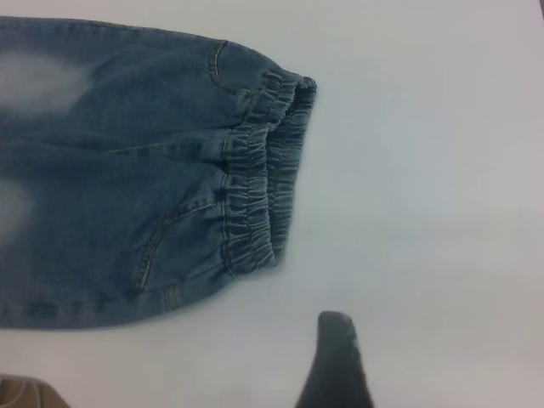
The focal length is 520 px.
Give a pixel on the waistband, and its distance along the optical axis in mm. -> (255,170), 489 millimeters
